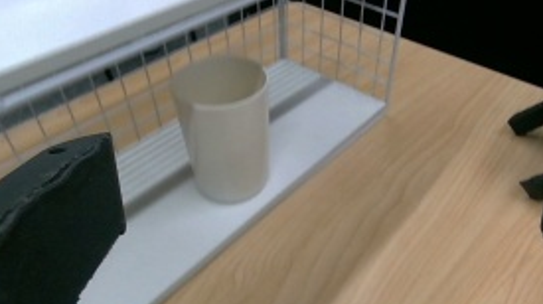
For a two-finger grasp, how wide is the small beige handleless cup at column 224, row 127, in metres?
Around 0.067 metres.
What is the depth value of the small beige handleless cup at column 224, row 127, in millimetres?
Around 302 millimetres.
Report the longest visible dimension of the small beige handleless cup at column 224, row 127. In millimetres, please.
Around 117 millimetres.
